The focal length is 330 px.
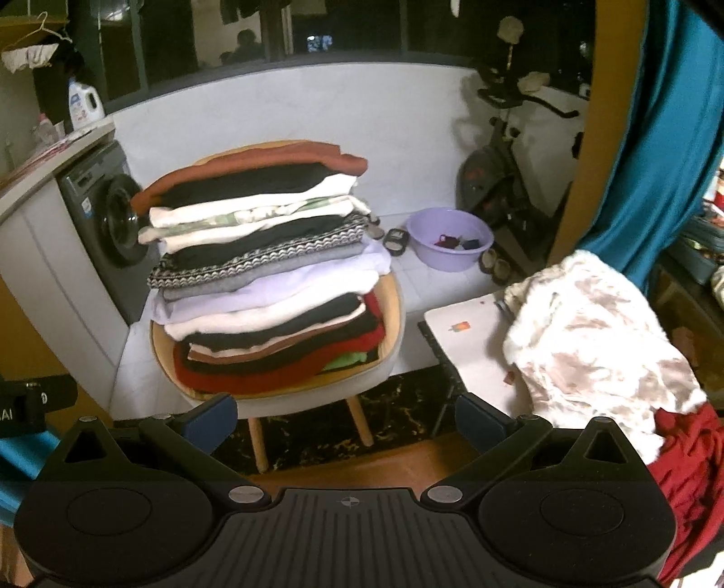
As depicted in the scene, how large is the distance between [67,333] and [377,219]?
1.778m

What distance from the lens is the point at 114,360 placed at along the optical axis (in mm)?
1232

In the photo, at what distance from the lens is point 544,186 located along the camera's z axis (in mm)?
1703

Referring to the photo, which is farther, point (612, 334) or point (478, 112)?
point (478, 112)

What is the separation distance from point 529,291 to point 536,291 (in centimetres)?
1.8

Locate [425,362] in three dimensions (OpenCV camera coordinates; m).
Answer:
(0.321, 0.182, 1.341)

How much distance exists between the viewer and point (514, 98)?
49.04 inches

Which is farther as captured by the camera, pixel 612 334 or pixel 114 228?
pixel 114 228

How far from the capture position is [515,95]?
4.105 ft

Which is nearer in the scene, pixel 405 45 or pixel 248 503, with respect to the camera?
pixel 248 503

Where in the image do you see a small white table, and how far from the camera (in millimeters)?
[466, 344], 662 millimeters

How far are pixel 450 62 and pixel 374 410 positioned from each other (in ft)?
6.315

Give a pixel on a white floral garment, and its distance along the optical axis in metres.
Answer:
(593, 344), 0.572 metres

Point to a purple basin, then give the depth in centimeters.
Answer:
(448, 258), 167.7 centimeters

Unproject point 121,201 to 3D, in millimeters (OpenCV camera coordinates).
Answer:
(-1112, -573, 1362)

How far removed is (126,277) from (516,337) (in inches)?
63.42

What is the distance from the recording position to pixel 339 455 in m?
1.011

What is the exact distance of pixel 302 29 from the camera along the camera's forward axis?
132.6 cm

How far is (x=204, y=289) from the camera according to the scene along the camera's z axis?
0.590 metres

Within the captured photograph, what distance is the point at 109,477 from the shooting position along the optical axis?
0.053 meters
